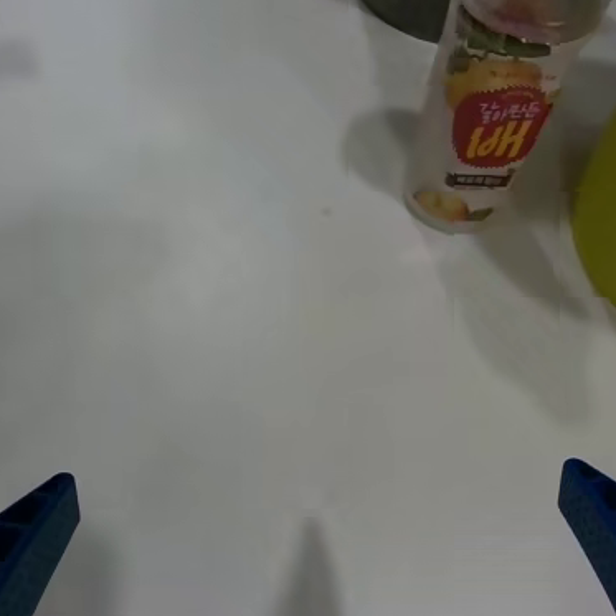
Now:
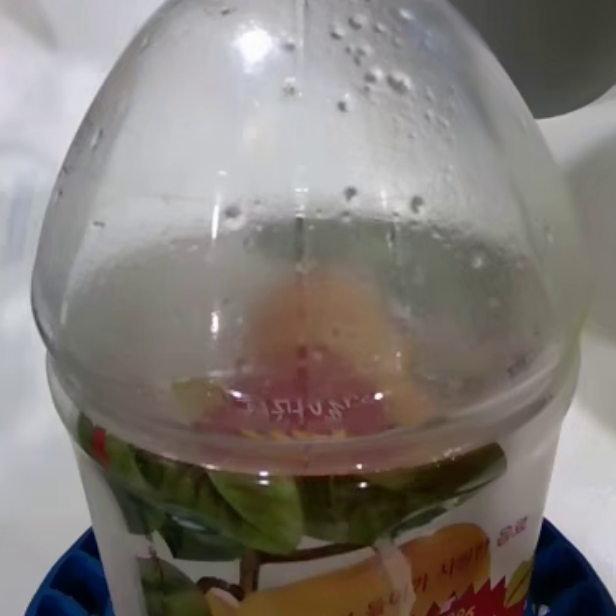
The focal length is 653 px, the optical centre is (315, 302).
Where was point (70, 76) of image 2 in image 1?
out of view
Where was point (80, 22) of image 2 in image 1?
out of view
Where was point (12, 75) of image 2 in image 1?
out of view
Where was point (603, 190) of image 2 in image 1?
hidden
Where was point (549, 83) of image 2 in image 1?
out of view
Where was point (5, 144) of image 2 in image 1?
out of view
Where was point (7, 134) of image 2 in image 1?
out of view
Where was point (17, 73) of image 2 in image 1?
out of view
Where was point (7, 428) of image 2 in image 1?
out of view
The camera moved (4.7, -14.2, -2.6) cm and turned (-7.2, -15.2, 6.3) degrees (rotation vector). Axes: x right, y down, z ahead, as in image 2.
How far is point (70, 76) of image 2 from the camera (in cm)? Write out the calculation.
Same point in image 1: out of view, so can't triangulate
Depth by eye: about 53.8 cm
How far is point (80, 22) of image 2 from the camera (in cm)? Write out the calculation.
Same point in image 1: out of view, so can't triangulate
Depth by eye: about 56.4 cm
